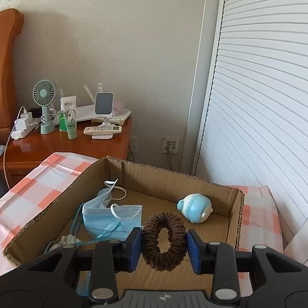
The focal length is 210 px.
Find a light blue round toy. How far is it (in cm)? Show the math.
Location: (195, 207)
Endpoints: (185, 196), (207, 218)
Apparent size = √((207 - 185)² + (218 - 196)²) = 31 px
Actual size ≈ 4.8 cm
Distance from the camera = focal length × actual size / apparent size = 210 × 4.8 / 31 = 32.5 cm
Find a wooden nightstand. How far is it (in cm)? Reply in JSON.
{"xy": [65, 145], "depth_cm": 65.2}
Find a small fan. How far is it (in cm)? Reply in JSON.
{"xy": [44, 95], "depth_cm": 64.7}
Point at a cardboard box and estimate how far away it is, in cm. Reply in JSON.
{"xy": [236, 217], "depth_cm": 29.1}
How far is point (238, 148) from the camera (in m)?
0.614
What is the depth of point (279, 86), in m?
0.380
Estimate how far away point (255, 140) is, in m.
0.514
